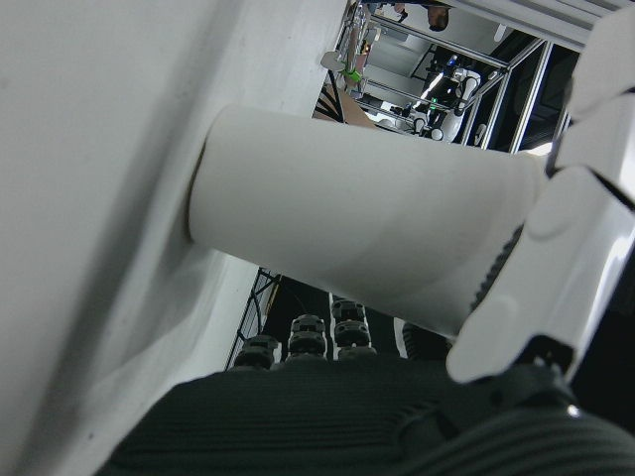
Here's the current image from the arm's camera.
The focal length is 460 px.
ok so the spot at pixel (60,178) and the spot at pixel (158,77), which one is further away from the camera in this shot the spot at pixel (158,77)
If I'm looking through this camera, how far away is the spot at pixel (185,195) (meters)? 0.15 metres
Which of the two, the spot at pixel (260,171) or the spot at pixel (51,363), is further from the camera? the spot at pixel (260,171)
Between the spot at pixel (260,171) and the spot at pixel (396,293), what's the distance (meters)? 0.06 metres
